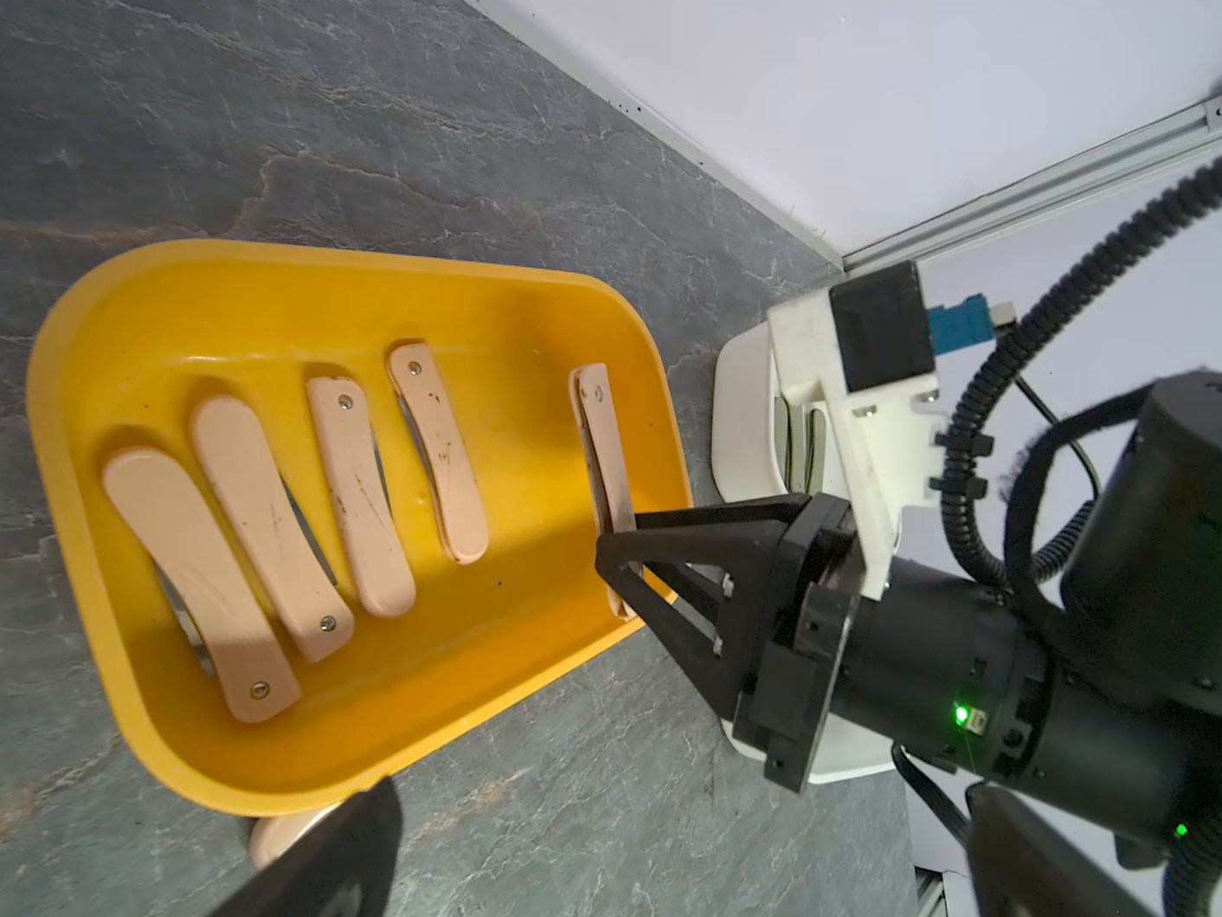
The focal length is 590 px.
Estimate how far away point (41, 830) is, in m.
0.178
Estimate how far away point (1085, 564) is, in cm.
15.1
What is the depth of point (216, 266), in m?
0.176
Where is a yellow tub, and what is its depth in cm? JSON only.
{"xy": [193, 319], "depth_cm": 19.8}
